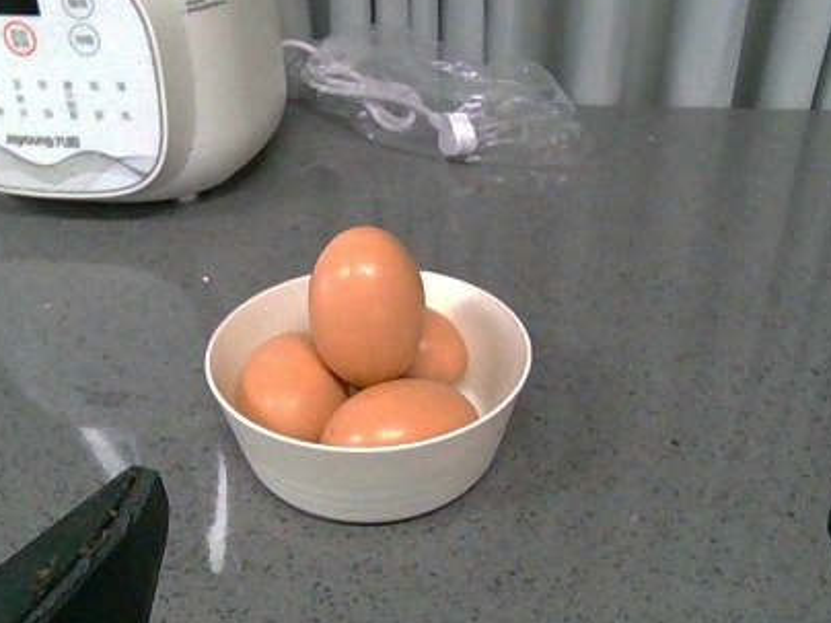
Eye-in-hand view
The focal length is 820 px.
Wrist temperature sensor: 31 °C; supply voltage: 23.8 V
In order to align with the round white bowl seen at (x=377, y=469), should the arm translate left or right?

left

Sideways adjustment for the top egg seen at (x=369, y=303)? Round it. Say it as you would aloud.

left: one inch

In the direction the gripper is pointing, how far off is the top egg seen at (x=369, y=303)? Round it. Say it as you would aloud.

seven inches

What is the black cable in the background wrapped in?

The cable is white, not black, and it is in a clear plastic bag.

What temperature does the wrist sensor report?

31 °C

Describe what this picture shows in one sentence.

A white bowl of brown eggs sits on a speckled grey countertop, with a white kitchen appliance and a white cable in a clear plastic bag behind it.

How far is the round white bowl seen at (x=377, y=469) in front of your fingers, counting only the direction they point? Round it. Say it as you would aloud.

five inches

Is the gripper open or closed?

The gripper is open.

